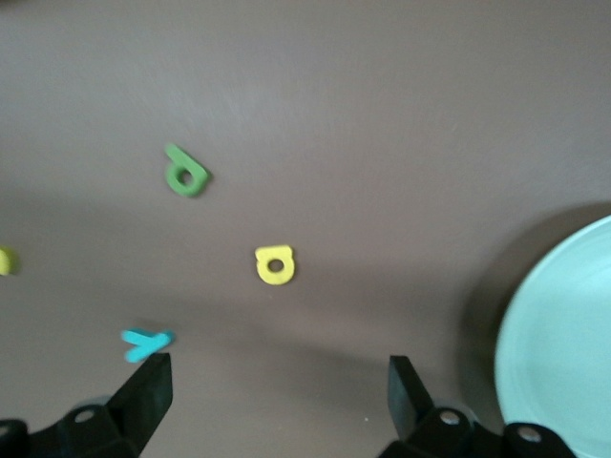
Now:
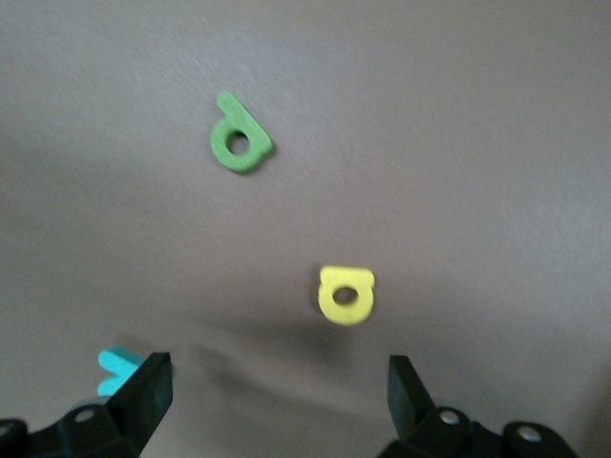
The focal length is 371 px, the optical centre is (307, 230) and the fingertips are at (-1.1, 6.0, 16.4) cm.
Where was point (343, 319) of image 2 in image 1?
[276, 281]
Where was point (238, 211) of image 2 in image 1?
[195, 222]
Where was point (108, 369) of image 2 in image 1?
[132, 342]
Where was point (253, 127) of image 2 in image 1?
[192, 165]
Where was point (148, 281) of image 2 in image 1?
[146, 280]
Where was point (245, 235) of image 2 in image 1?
[203, 237]
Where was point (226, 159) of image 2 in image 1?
[179, 189]
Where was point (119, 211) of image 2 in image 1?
[116, 235]
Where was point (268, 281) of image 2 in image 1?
[223, 264]
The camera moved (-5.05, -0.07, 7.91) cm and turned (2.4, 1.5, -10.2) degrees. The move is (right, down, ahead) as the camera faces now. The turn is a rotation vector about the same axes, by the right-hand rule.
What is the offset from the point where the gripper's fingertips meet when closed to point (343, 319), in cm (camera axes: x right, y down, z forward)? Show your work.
Same point in image 1: (276, 281)
Lens distortion: small
Corrected for the turn = (276, 281) rotated by (-2.4, -1.5, 10.2) degrees = (256, 290)
Parallax in x = 256 − 343 = -87 px
Pixels from centre = 256 − 307 = -51 px
Depth = (focal length × move right − pixels from centre × move ahead) ÷ parallax = (371 × (-5.05) − (-51) × 7.91) ÷ (-87) = (-1873.55 − (-403.41)) ÷ (-87) = -1470.14 ÷ (-87) = 16.9 cm
Right of the camera = (x − centre x) × depth ÷ focal length = (343 − 307) × 16.9 ÷ 371 = 1.6 cm
Down from the camera = (y − centre y) × depth ÷ focal length = (319 − 230) × 16.9 ÷ 371 = 4.1 cm
Offset = (right, down, depth) − fingertips = (1.6, 4.1, 16.9) − (-1.1, 6.0, 16.4) = (2.7, -1.9, 0.5) cm
Would the fingertips close on that exact spot? maybe
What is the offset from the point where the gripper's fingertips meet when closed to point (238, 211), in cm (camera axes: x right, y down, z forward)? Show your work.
Same point in image 1: (195, 222)
Lens distortion: small
Corrected for the turn = (195, 222) rotated by (-2.4, -1.5, 10.2) degrees = (186, 217)
Parallax in x = 186 − 238 = -52 px
Pixels from centre = 186 − 307 = -121 px
Depth = (focal length × move right − pixels from centre × move ahead) ÷ parallax = (371 × (-5.05) − (-121) × 7.91) ÷ (-52) = (-1873.55 − (-957.11)) ÷ (-52) = -916.44 ÷ (-52) = 17.6 cm
Right of the camera = (x − centre x) × depth ÷ focal length = (238 − 307) × 17.6 ÷ 371 = -3.3 cm
Down from the camera = (y − centre y) × depth ÷ focal length = (211 − 230) × 17.6 ÷ 371 = -0.9 cm
Offset = (right, down, depth) − fingertips = (-3.3, -0.9, 17.6) − (-1.1, 6.0, 16.4) = (-2.2, -6.9, 1.2) cm
Would the fingertips close on that exact spot? no
